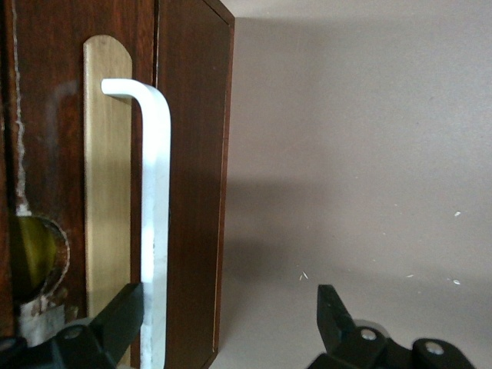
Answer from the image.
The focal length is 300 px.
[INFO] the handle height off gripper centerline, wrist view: Up 3.8 inches.
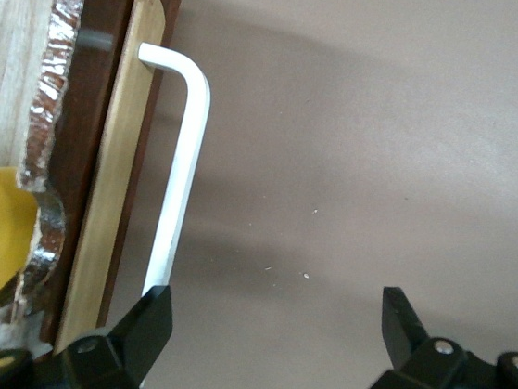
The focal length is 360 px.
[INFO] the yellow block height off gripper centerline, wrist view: Up 2.0 inches.
